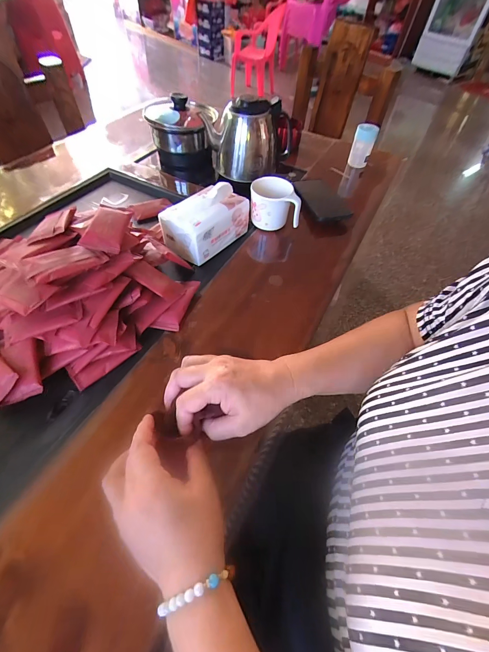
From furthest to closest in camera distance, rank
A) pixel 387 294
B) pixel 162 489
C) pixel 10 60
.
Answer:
pixel 387 294 → pixel 10 60 → pixel 162 489

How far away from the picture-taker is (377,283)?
5.111 feet

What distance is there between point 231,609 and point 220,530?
50 millimetres

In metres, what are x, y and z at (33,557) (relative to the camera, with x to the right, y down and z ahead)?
(-0.192, 0.211, 0.267)

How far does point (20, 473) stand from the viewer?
1.012 feet

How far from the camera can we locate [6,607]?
246 millimetres

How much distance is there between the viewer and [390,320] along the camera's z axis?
0.373m

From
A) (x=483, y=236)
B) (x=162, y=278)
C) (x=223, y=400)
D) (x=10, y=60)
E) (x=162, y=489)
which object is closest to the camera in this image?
(x=162, y=489)

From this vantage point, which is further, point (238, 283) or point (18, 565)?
point (238, 283)

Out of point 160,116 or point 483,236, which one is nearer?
point 160,116

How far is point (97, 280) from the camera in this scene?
37.0 centimetres

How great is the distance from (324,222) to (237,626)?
57.9 centimetres

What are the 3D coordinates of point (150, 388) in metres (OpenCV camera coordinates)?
(-0.114, 0.077, 0.356)

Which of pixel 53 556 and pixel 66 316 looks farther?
pixel 66 316

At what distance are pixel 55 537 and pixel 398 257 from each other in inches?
73.52

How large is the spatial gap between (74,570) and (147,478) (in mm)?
115

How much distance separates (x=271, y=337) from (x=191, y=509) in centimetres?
24.1

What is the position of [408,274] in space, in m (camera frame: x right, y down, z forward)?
(0.907, -0.287, 1.613)

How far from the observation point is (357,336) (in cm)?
36.5

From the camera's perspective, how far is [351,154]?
0.741m

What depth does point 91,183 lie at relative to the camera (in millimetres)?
654

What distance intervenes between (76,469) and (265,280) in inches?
14.08

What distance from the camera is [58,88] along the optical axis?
2.994 ft
